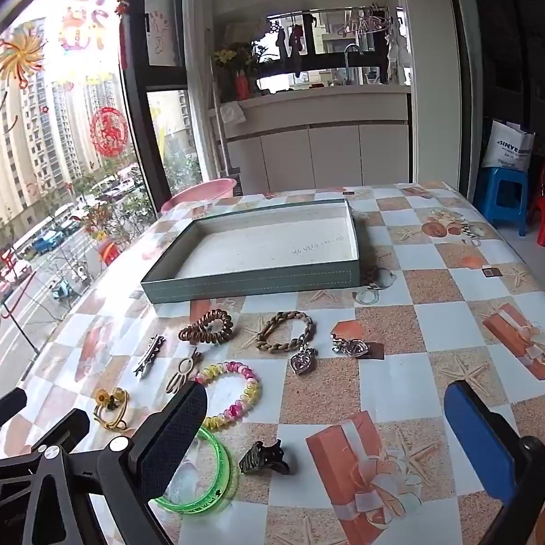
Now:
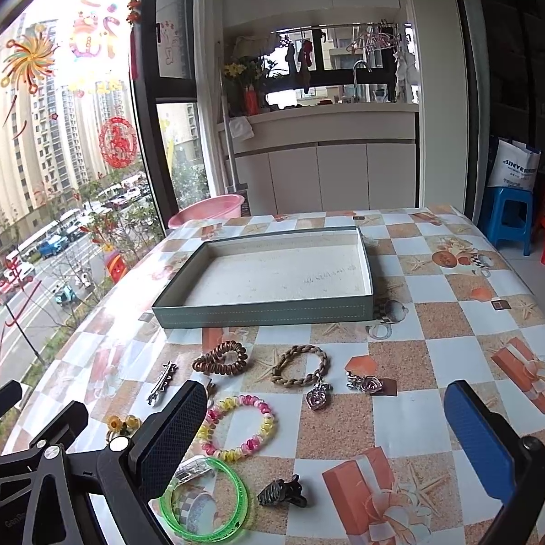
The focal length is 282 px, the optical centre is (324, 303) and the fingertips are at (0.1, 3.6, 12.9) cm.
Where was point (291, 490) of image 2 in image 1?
[272, 455]
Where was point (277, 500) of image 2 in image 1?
[257, 466]
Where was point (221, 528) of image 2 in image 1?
[201, 497]
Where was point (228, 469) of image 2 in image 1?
[210, 436]
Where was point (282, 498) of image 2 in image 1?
[261, 463]
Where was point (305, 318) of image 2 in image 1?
[292, 286]
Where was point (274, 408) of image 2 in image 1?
[258, 374]
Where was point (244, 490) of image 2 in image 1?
[226, 457]
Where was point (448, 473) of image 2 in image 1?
[439, 439]
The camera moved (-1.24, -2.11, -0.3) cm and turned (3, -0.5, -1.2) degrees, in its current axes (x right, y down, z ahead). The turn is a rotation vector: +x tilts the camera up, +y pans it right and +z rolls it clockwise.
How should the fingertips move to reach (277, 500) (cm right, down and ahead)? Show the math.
In image 1: (257, 466)
Lens distortion: noticeable, but triangulation still works here
With the camera's turn undone = (257, 466) rotated by (-3, 0.5, 1.2) degrees = (254, 484)
Disparity in x = 254 − 277 = -23 px
Pixels from centre = 254 − 324 = -70 px
Depth = (focal length × move right − pixels from centre × move ahead) / disparity = (282 × (-1.24) − (-70) × (-0.3)) / (-23) = (-349.68 − 21) / (-23) = -370.68 / (-23) = 16.1 cm
Right of the camera ≈ -3.3 cm
Down from the camera ≈ 13.9 cm
Offset = (right, down, depth) − fingertips = (-3.3, 13.9, 16.1) − (0.1, 3.6, 12.9) = (-3.4, 10.3, 3.2) cm
Is that point where the fingertips would close? no
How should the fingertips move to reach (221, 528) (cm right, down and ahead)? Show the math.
In image 1: (201, 497)
Lens distortion: noticeable, but triangulation still works here
With the camera's turn undone = (201, 497) rotated by (-3, 0.5, 1.2) degrees = (195, 516)
Disparity in x = 195 − 221 = -26 px
Pixels from centre = 195 − 324 = -129 px
Depth = (focal length × move right − pixels from centre × move ahead) / disparity = (282 × (-1.24) − (-129) × (-0.3)) / (-26) = (-349.68 − 38.7) / (-26) = -388.38 / (-26) = 14.9 cm
Right of the camera ≈ -7.6 cm
Down from the camera ≈ 16.8 cm
Offset = (right, down, depth) − fingertips = (-7.6, 16.8, 14.9) − (0.1, 3.6, 12.9) = (-7.7, 13.2, 2.0) cm
Is that point where the fingertips would close? no
